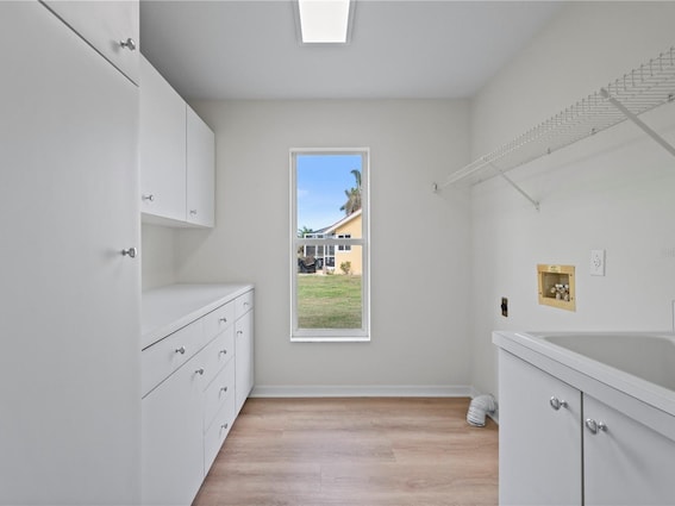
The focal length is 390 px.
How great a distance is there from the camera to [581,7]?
189 centimetres

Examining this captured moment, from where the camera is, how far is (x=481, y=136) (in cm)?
299

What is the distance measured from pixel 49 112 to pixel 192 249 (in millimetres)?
2454

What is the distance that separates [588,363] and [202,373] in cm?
149

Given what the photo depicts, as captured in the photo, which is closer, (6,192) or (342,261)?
(6,192)

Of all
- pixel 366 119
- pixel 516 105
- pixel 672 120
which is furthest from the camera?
pixel 366 119

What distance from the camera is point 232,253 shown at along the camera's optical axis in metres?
3.14

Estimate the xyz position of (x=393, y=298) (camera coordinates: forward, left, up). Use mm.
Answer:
(3217, -452, -368)

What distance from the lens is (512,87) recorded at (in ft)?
8.30

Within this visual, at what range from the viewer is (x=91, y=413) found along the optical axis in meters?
0.88

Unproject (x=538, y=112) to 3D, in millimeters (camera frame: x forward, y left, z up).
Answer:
(2234, -1118, 782)

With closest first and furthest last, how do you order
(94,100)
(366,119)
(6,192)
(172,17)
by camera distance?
(6,192) → (94,100) → (172,17) → (366,119)

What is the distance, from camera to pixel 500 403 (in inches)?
55.6

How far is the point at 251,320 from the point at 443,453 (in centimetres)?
162

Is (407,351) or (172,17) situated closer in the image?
(172,17)

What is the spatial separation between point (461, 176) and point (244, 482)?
7.34ft

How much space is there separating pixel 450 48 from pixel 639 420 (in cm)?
225

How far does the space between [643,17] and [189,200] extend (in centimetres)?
238

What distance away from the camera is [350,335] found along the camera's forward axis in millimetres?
3331

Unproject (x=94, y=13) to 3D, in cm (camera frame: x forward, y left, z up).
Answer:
(90, 57, 56)

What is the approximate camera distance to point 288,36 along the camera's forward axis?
2.23 meters

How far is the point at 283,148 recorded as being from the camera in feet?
10.4

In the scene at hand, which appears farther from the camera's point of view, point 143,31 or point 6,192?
point 143,31
